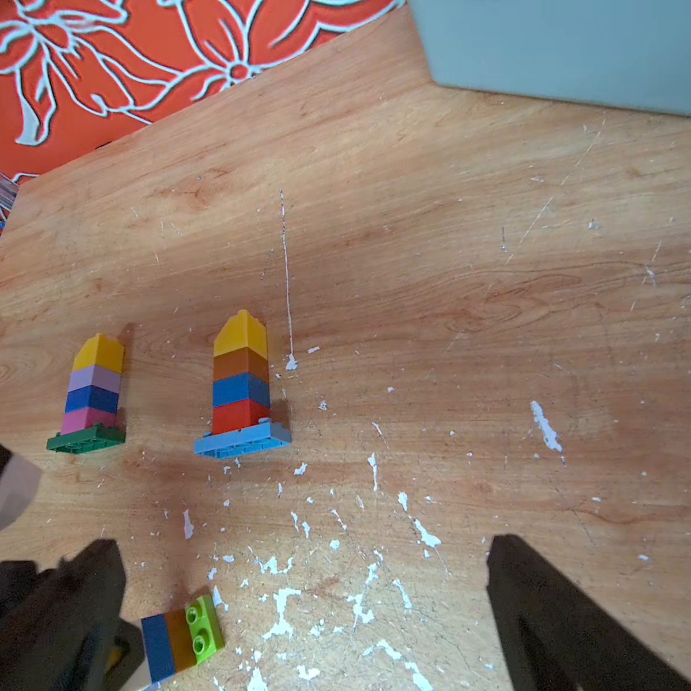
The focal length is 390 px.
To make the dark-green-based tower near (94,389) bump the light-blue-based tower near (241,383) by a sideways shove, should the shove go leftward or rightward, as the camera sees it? rightward
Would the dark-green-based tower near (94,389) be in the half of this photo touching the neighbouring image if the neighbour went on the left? yes
